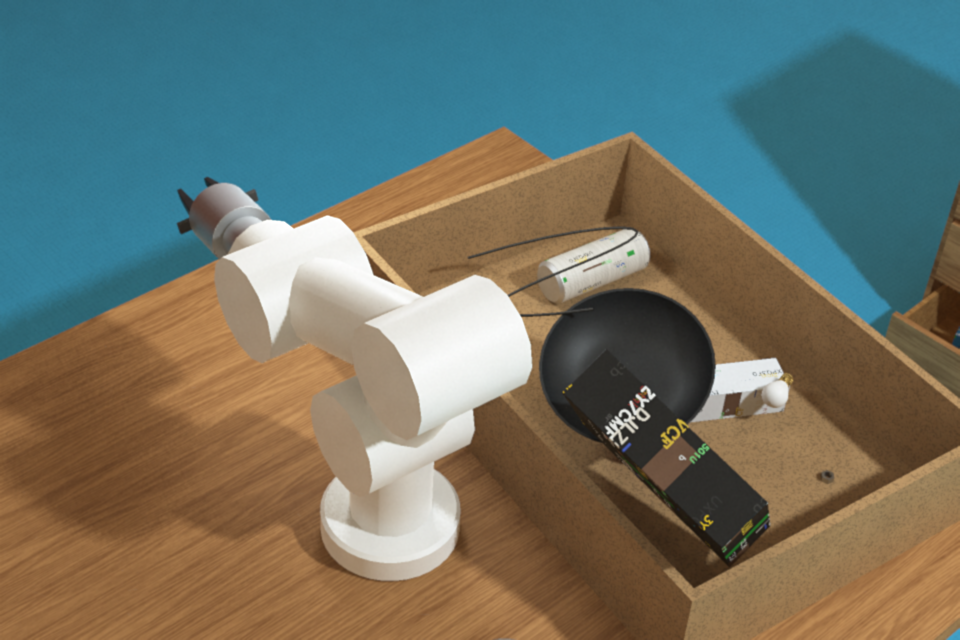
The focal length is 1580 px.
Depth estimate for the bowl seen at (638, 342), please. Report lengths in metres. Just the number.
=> 1.68
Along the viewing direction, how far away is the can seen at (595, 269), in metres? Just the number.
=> 1.85
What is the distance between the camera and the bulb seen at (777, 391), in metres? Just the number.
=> 1.68
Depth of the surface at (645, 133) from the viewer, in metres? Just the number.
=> 3.20
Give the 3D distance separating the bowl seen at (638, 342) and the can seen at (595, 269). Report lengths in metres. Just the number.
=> 0.19
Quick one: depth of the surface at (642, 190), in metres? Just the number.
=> 1.94
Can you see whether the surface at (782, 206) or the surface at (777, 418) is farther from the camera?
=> surface at (782, 206)
